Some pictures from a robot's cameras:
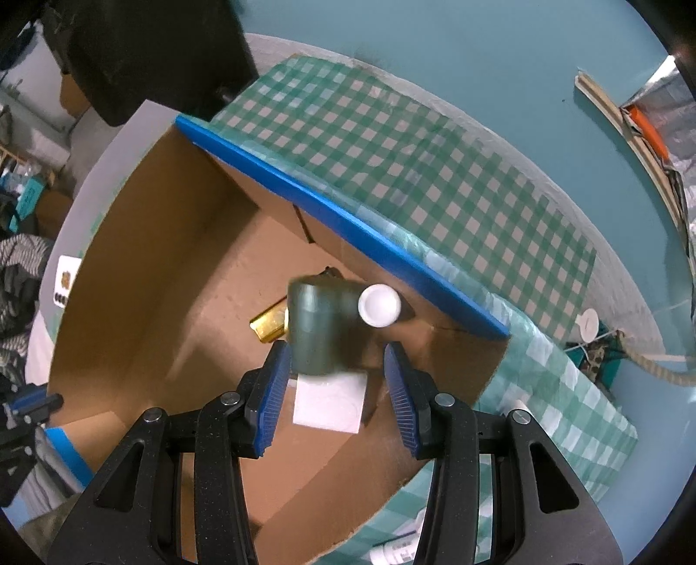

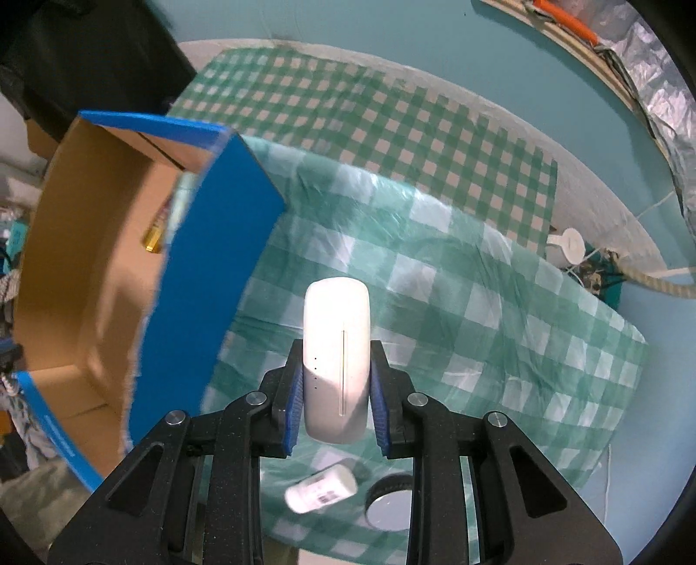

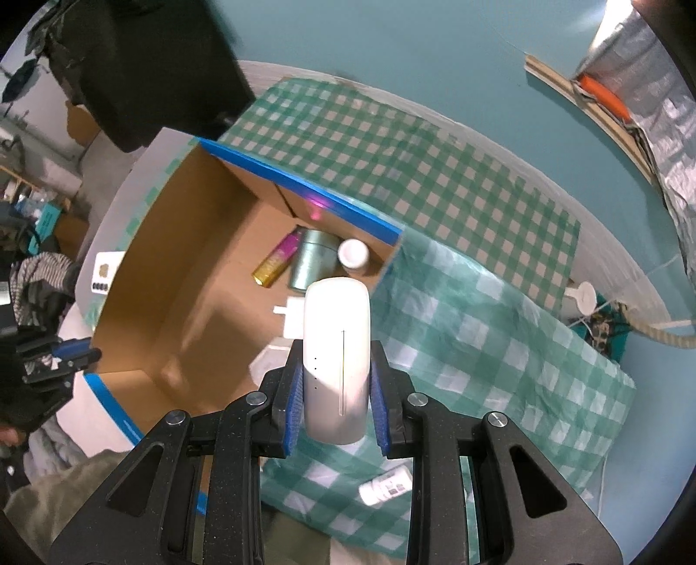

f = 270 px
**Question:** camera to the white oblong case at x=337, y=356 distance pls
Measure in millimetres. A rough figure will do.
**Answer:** 98 mm

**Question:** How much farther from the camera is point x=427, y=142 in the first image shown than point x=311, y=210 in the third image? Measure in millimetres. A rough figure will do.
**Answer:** 329 mm

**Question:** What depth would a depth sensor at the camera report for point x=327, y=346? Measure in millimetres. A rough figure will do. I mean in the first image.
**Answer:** 167 mm

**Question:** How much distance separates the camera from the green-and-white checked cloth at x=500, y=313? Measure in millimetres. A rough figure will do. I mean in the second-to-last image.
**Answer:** 196 mm

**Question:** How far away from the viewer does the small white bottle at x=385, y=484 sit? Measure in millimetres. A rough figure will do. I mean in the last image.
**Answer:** 221 mm

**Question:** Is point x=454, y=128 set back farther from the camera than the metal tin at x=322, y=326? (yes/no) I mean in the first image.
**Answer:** yes

